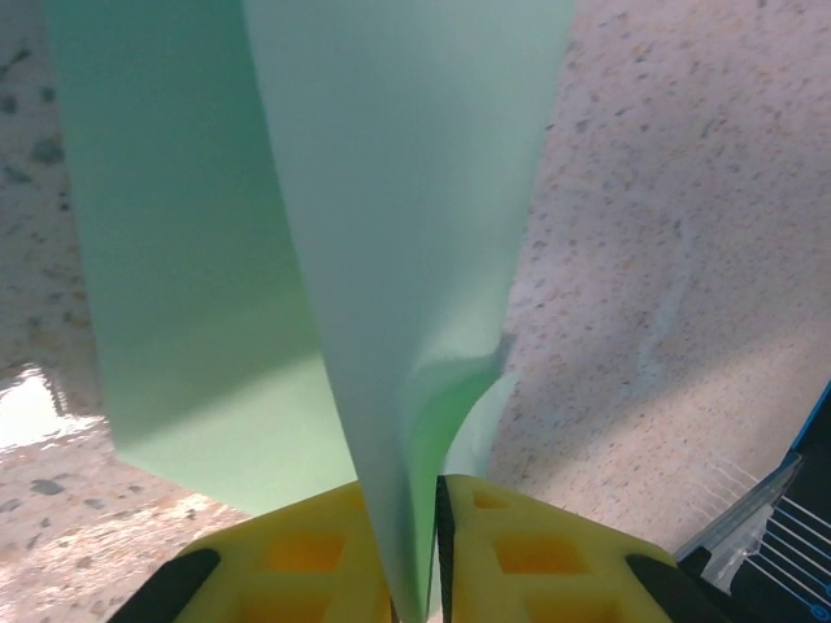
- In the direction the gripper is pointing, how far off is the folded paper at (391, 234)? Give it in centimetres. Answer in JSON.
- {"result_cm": 3.7}
